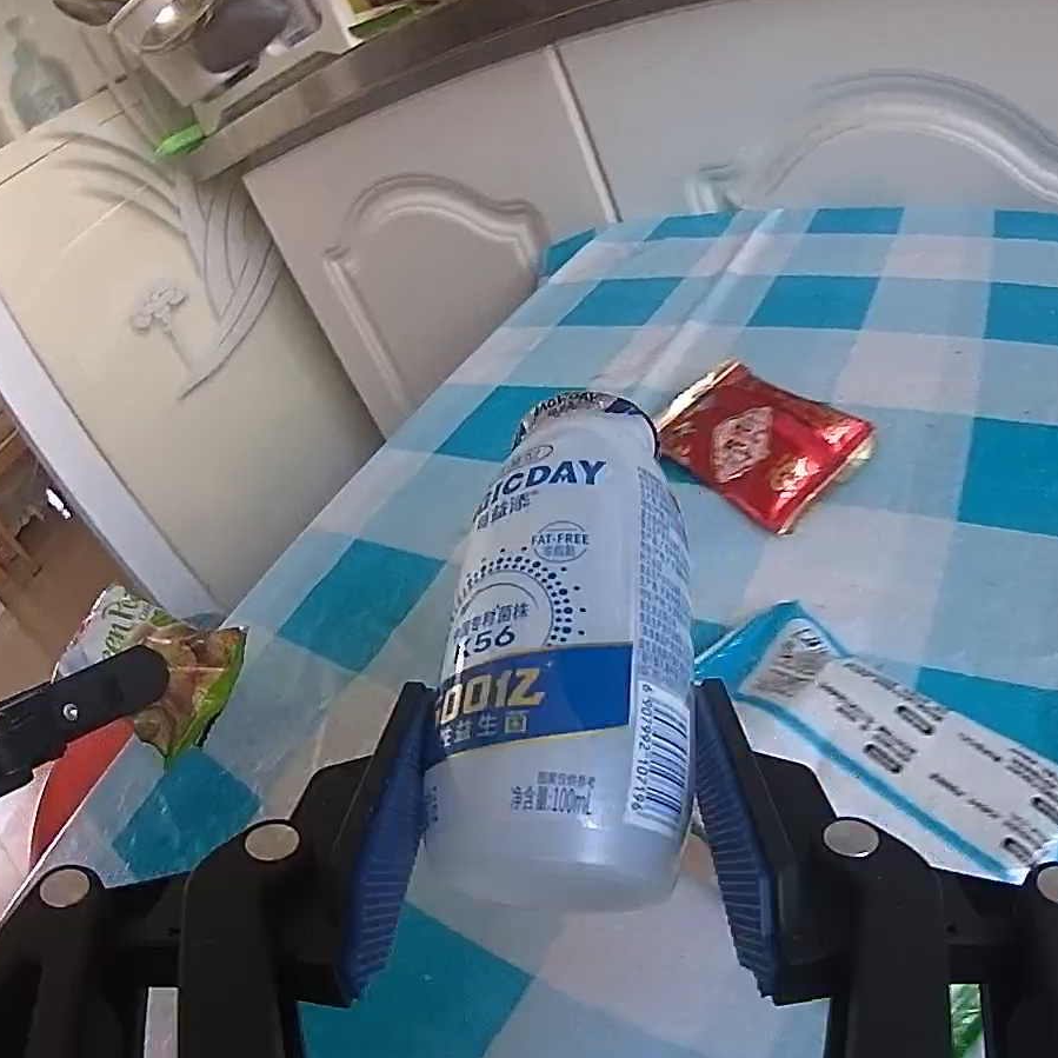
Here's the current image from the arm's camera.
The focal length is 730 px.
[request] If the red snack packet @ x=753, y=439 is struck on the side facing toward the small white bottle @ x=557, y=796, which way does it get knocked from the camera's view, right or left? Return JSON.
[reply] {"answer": "right"}
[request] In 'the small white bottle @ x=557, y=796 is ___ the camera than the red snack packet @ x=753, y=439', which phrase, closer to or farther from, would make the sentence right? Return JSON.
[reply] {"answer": "closer to"}
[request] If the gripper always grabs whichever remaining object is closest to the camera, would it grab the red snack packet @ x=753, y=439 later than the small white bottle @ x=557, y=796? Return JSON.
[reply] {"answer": "yes"}
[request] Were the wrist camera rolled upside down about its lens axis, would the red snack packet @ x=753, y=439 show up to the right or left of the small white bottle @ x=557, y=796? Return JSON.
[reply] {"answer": "left"}
